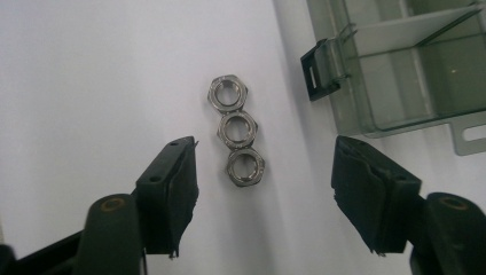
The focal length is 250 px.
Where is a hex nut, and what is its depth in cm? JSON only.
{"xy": [235, 144], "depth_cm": 14.4}
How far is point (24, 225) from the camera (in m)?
0.141
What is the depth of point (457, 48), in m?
0.131
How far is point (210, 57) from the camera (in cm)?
15.3
